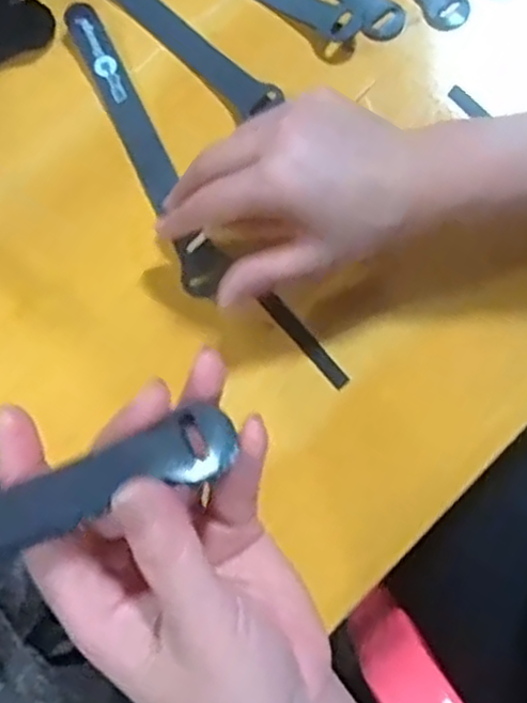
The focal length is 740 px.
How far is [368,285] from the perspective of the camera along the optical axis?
1.293ft

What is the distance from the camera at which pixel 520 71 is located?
41.8 centimetres

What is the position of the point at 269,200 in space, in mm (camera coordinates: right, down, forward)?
(3, -69, 329)

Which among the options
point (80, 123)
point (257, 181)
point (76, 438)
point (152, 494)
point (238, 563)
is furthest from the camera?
point (80, 123)

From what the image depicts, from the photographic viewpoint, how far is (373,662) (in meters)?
0.422

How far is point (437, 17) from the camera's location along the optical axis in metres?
0.422

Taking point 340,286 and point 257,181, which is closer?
point 257,181

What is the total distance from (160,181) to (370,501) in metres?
0.209

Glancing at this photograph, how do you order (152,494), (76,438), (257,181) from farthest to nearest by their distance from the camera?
(76,438) → (257,181) → (152,494)

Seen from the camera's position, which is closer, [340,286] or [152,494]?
[152,494]

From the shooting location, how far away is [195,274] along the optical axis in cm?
40.3

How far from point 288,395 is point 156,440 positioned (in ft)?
0.486

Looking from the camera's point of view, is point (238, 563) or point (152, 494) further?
point (238, 563)

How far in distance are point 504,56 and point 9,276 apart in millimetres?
317

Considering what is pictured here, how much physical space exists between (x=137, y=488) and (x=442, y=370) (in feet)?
0.660

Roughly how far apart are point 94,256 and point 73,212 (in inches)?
1.21

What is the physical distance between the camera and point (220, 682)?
0.261 m

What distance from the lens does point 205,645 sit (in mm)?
259

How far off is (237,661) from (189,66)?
319 mm

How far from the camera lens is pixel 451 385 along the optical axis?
0.394 metres

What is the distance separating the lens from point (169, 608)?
0.255m

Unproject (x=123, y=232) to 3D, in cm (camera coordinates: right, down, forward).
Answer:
(-7.9, -6.9, 42.3)

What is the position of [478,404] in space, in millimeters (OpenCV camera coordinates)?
(113, 26, 393)
